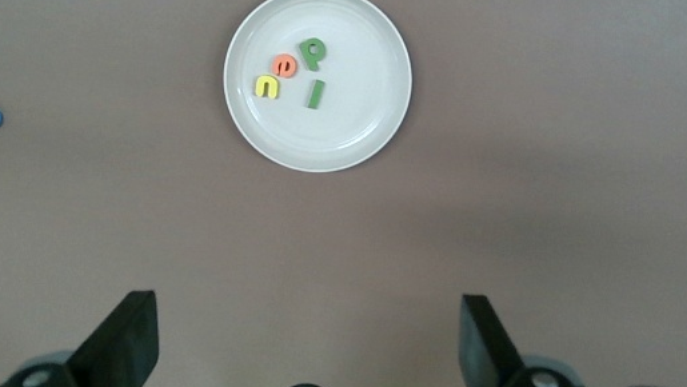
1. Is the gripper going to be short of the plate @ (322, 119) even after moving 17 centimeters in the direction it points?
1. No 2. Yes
2
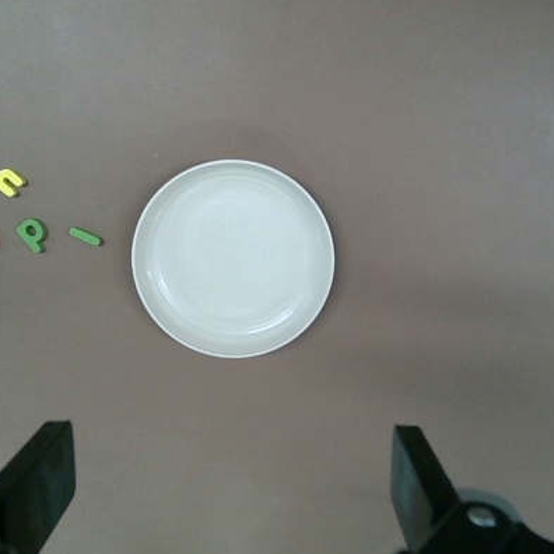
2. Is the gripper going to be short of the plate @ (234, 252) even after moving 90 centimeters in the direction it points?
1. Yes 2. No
2
